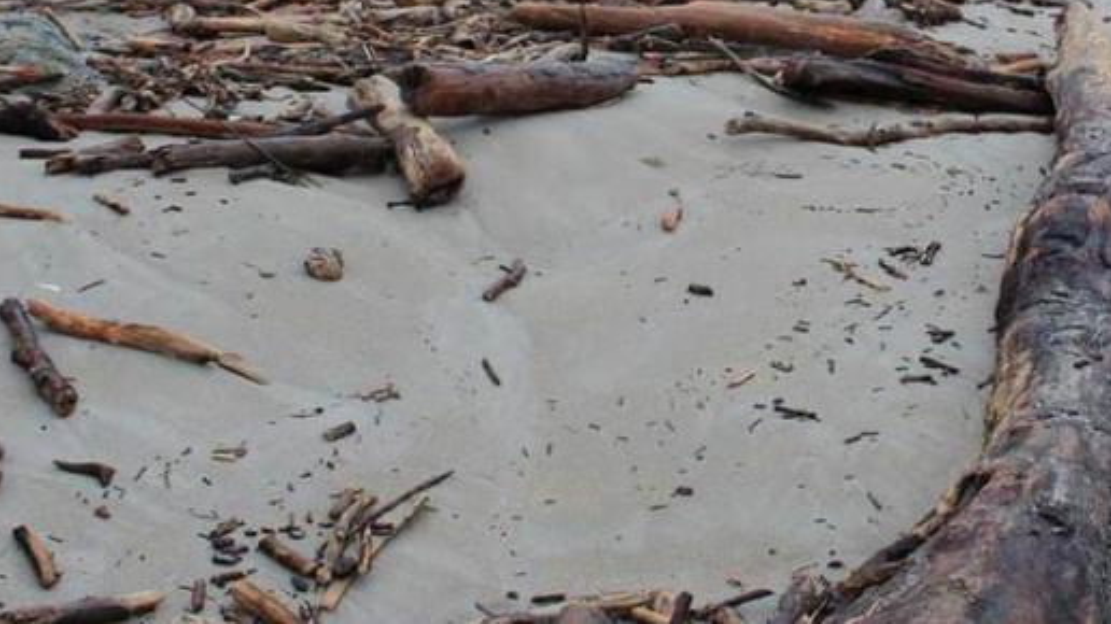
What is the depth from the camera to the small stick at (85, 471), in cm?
341.2
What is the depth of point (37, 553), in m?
3.109
